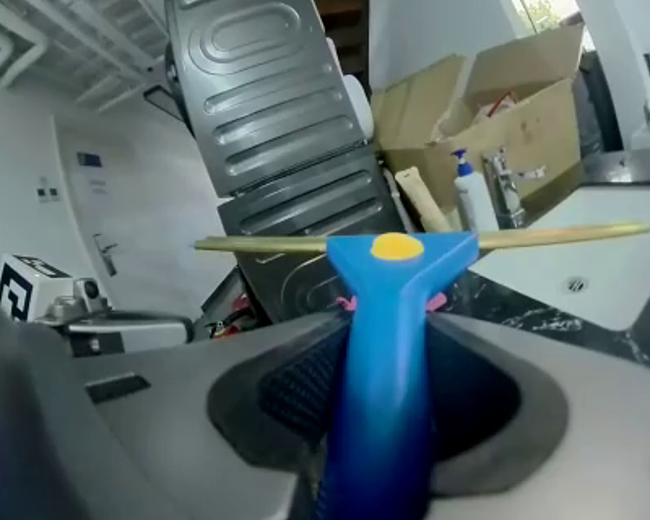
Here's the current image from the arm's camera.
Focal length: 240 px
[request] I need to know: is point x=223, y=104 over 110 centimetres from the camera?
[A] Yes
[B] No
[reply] B
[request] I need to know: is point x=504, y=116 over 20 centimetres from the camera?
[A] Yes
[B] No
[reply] A
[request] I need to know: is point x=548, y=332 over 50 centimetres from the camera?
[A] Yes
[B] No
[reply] B
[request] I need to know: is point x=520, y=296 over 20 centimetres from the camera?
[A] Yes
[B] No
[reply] A
